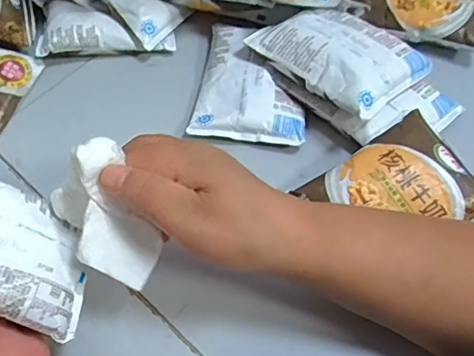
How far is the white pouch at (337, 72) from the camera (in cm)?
42.5
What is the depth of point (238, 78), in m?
0.429
